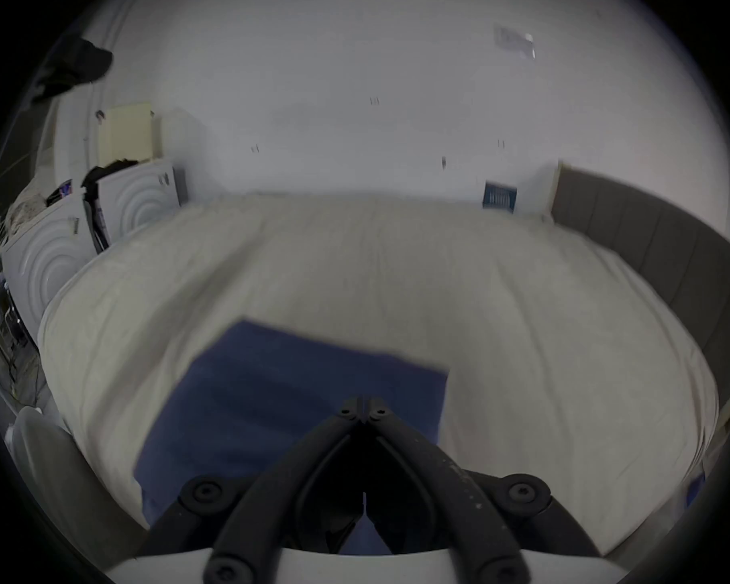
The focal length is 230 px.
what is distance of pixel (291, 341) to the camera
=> 0.225 meters
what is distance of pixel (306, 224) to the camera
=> 0.535 meters
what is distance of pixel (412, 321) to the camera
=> 0.260 meters
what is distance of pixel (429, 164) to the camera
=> 0.951 meters
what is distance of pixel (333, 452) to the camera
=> 0.063 meters
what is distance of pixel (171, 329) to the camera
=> 0.229 meters
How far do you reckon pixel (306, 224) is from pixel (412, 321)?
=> 0.394 meters
